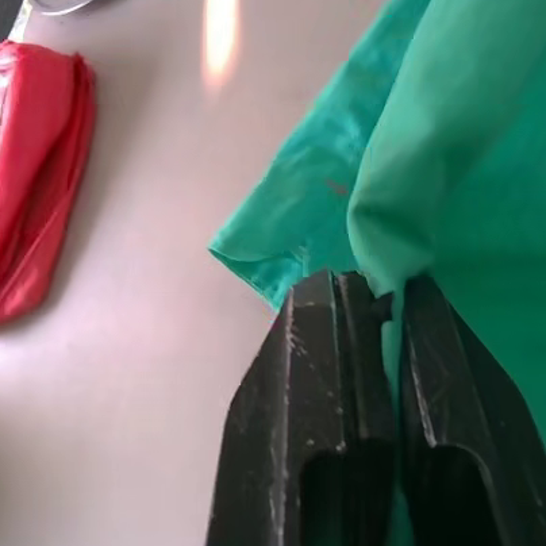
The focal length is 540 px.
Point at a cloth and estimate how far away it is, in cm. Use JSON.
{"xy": [42, 87], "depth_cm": 31.2}
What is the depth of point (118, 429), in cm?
24.9
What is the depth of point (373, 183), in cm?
7.7
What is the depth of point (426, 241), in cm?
7.9
